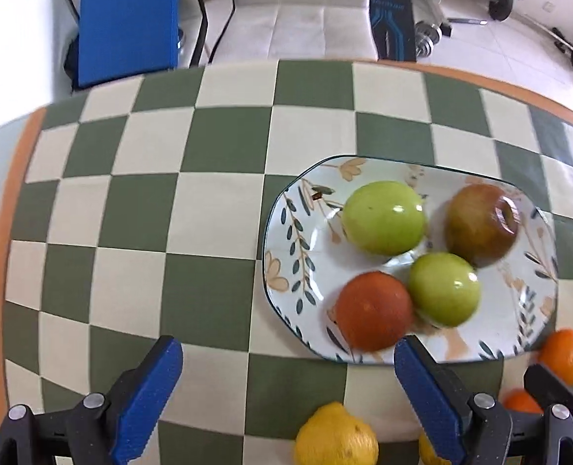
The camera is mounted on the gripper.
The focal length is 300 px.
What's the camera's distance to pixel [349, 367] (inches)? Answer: 8.6 inches
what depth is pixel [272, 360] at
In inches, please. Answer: 8.8 inches
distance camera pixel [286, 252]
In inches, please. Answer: 8.9 inches
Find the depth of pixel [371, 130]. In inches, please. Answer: 10.5 inches
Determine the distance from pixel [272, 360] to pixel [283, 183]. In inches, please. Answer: 5.8 inches
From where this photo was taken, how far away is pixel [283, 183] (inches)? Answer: 10.1 inches
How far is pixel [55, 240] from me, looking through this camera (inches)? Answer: 10.1 inches
